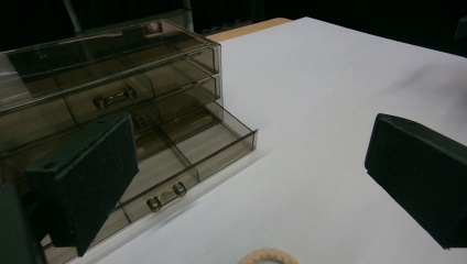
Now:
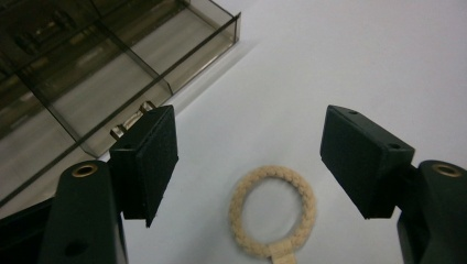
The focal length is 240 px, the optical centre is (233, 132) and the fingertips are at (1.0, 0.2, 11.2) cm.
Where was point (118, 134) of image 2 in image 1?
[153, 204]
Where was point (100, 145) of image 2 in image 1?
[135, 212]
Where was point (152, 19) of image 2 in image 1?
[194, 128]
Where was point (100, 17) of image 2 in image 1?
[161, 122]
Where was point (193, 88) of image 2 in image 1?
[215, 179]
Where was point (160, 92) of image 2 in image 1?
[190, 179]
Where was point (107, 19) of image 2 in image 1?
[164, 124]
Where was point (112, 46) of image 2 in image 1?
[162, 143]
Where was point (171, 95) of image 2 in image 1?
[198, 182]
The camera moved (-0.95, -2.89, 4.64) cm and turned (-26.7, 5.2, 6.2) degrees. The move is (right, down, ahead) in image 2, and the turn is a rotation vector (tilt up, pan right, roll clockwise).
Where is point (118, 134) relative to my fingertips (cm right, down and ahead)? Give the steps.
In image 1: (153, 204)
Lens distortion: small
Without the rotation = (153, 204) rotated by (26.7, -5.2, -6.2) degrees = (133, 100)
Shift in y = 100 - 134 = -34 px
Pixels from centre = 100 - 132 = -32 px
Depth = (focal length * move down - pixels from centre * move ahead) / shift = (240 * (-2.89) - (-32) * 4.64) / (-34) = (-693.6 - (-148.48)) / (-34) = -545.12 / (-34) = 16.0 cm
Right of the camera = (x - centre x) * depth / focal length = (118 - 233) * 16.0 / 240 = -7.7 cm
Down from the camera = (y - centre y) * depth / focal length = (134 - 132) * 16.0 / 240 = 0.1 cm
From the fingertips = (right, down, depth) - fingertips = (-7.7, 0.1, 16.0) - (1.0, 0.2, 11.2) = (-8.7, -0.1, 4.8) cm
Is that point where the fingertips would close? no
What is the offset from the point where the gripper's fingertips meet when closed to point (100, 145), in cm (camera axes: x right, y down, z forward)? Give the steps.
In image 1: (135, 212)
Lens distortion: small
Without the rotation = (135, 212) rotated by (26.7, -5.2, -6.2) degrees = (117, 109)
Shift in y = 109 - 145 = -36 px
Pixels from centre = 109 - 132 = -23 px
Depth = (focal length * move down - pixels from centre * move ahead) / shift = (240 * (-2.89) - (-23) * 4.64) / (-36) = (-693.6 - (-106.72)) / (-36) = -586.88 / (-36) = 16.3 cm
Right of the camera = (x - centre x) * depth / focal length = (100 - 233) * 16.3 / 240 = -9.0 cm
Down from the camera = (y - centre y) * depth / focal length = (145 - 132) * 16.3 / 240 = 0.9 cm
From the fingertips = (right, down, depth) - fingertips = (-9.0, 0.9, 16.3) - (1.0, 0.2, 11.2) = (-10.0, 0.7, 5.1) cm
Is that point where the fingertips would close? no
